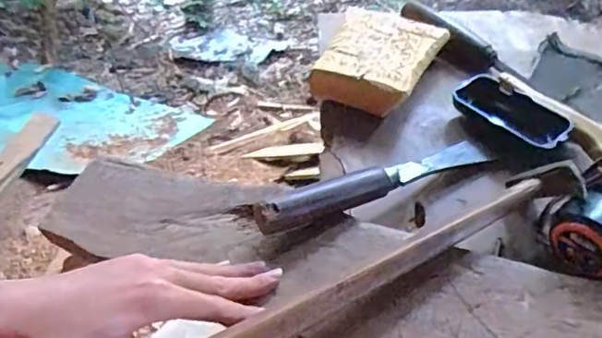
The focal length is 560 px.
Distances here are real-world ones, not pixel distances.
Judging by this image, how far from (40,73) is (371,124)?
85.57 inches

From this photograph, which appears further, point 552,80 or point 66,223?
point 552,80

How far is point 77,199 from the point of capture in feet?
1.61

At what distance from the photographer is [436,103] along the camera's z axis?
58.7 cm

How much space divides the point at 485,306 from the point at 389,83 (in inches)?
9.33

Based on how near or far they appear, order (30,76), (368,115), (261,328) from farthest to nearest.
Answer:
(30,76), (368,115), (261,328)

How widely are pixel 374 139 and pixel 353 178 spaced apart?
0.10 metres

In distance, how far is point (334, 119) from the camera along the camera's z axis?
575 millimetres

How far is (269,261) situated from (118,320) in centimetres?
13.4

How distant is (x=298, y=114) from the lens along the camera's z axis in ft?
8.36

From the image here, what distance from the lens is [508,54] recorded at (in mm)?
639

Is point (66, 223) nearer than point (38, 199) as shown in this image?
Yes

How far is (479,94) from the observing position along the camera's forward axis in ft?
1.90

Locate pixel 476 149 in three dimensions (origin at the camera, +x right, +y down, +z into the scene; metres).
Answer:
(0.166, -0.019, 0.532)

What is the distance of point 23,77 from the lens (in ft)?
7.70

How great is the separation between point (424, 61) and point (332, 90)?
0.10m

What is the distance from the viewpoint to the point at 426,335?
1.303ft

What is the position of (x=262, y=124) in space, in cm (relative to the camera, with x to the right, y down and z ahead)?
(-16.7, -19.5, 245.8)

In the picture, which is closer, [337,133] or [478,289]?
[478,289]

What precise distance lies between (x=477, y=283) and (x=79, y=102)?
7.026 ft

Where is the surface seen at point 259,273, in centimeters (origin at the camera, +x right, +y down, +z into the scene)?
(-3.1, 7.9, 42.6)

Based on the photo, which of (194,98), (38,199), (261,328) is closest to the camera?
(261,328)

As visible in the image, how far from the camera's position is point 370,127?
570 mm
